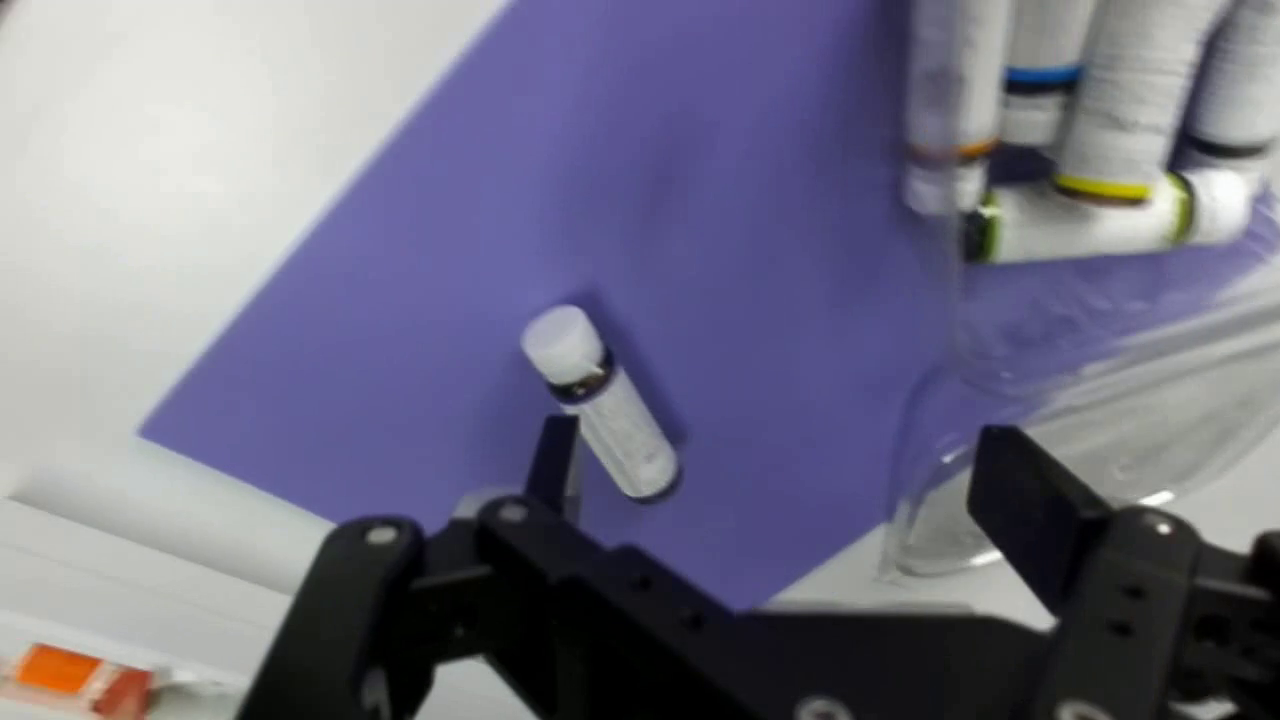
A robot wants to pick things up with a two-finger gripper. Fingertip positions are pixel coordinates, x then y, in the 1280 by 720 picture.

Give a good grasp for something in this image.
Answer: [[551, 425], [665, 367]]

